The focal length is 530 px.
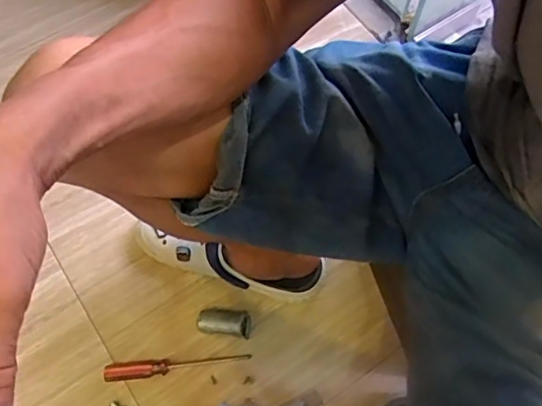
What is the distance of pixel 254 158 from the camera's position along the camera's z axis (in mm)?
414

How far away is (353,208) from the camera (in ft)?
1.601

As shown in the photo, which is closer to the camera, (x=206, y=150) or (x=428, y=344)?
(x=206, y=150)

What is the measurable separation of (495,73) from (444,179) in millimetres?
94

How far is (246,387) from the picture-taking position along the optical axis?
0.706m

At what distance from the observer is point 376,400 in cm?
69.7

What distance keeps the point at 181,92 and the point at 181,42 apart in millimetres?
29

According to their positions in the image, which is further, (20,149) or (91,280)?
(91,280)

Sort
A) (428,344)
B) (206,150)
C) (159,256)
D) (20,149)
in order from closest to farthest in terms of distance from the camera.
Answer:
(20,149), (206,150), (428,344), (159,256)

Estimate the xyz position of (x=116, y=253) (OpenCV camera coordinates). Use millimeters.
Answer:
(-229, 76, 786)

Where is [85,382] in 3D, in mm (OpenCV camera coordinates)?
(-247, 240, 703)

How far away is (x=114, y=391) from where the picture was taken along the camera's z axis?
0.692 metres

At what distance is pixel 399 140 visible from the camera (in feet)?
1.410

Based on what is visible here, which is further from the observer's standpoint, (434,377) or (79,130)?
(434,377)

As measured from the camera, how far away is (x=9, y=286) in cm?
21.1

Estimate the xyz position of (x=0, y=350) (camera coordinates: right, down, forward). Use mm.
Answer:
(-106, 58, 207)

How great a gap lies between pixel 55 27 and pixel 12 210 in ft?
2.664

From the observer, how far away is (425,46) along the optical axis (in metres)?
0.467

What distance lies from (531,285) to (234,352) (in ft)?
1.436

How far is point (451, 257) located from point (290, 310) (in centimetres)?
35.4

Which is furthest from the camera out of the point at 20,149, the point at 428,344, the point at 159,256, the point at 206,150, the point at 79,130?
the point at 159,256

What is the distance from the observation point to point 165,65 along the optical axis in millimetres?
312

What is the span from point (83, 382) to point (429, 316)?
1.558 feet
